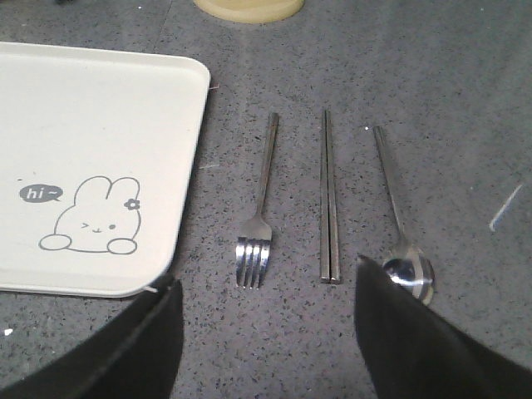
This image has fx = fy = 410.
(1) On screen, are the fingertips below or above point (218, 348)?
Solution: above
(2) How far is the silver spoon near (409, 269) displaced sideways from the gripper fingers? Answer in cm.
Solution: 10.1 cm to the right
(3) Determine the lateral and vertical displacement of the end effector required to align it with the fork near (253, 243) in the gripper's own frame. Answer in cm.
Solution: 1.1 cm to the left / 7.2 cm down
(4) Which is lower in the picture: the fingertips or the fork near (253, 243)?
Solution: the fingertips
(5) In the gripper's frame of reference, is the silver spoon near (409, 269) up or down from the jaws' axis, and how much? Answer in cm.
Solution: 8.7 cm down
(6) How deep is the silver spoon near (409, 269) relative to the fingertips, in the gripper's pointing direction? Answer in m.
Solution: 0.160 m
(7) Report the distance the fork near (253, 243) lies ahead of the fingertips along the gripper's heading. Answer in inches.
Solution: 6.7 in
